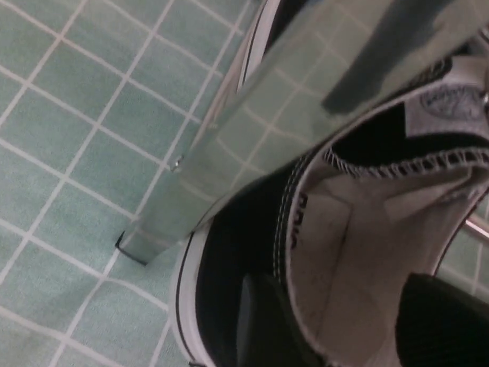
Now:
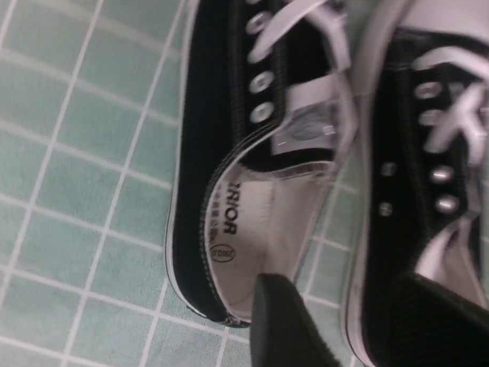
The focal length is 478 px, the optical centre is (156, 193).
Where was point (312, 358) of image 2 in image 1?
on the gripper
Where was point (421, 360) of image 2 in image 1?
on the gripper
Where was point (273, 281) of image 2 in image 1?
on the gripper
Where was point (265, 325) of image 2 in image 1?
on the gripper
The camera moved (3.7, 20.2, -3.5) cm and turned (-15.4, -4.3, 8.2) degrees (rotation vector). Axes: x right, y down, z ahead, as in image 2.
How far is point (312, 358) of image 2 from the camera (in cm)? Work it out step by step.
Same point in image 1: it moves with the camera, so can't triangulate
Depth by eye ~ 8.4 cm
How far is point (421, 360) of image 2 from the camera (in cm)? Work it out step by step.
Same point in image 1: it moves with the camera, so can't triangulate
Depth by eye ~ 10.2 cm
